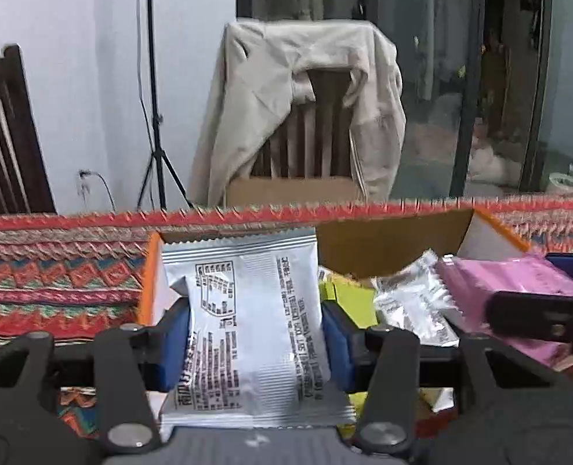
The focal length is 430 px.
Operator: Give me the depth of the point at (554, 123). In centimetres, please. No need to be exact. Answer in JSON.
Robot: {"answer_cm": 210}
Operator: How far does the point at (221, 151) lie from the point of view of this shot? In centimetres, please. No need to be exact. Answer in JSON.
Robot: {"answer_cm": 113}
Operator: Tell me the distance from the viewpoint to the point at (107, 351). In centimetres, please. No need to be exact. Answer in JSON.
Robot: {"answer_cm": 8}
Operator: 300 cm: is the point at (455, 43) farther than that from the camera? Answer in JSON.
Robot: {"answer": false}
Operator: Could you estimate how far the point at (413, 19) is from the camera? In centimetres, please. No need to be exact. Answer in JSON.
Robot: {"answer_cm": 218}
Operator: Give me the range from the camera to the point at (293, 37). In centimetres, please. No need to be exact. Answer in JSON.
Robot: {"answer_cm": 106}
